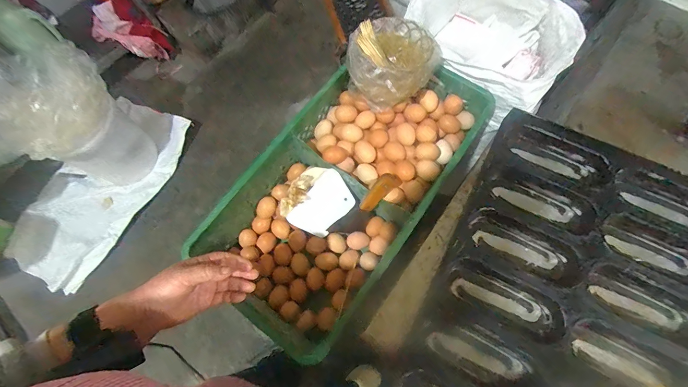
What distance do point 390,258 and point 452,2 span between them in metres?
0.718

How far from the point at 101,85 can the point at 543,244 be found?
4.386 feet

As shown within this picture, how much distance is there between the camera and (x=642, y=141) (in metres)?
0.665

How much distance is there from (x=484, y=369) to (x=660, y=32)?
917mm

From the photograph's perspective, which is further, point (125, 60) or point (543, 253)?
point (125, 60)

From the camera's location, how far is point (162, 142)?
1451 millimetres

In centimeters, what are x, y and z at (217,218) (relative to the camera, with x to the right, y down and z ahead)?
(-25.0, 5.0, 63.6)

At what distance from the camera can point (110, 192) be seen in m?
1.373

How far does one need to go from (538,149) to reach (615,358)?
1.199 feet

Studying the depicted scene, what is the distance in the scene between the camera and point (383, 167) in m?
0.713

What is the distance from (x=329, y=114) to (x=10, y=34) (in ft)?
3.337

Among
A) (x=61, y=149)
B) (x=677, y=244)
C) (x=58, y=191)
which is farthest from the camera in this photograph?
(x=58, y=191)

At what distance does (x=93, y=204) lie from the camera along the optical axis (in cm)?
134.6

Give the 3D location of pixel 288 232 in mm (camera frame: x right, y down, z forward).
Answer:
(-130, 91, 746)

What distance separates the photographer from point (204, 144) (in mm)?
1474

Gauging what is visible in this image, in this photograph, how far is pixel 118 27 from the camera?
4.547 ft

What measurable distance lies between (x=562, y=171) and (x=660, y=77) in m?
0.352

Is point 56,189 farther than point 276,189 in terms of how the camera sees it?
Yes

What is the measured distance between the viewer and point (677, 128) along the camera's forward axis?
670 mm

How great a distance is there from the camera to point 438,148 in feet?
2.333

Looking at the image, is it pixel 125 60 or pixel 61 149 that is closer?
pixel 61 149

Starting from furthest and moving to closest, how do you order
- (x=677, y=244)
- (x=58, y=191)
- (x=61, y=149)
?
1. (x=58, y=191)
2. (x=61, y=149)
3. (x=677, y=244)

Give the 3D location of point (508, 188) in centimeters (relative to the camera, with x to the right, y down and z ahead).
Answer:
(30.7, -1.0, 59.6)
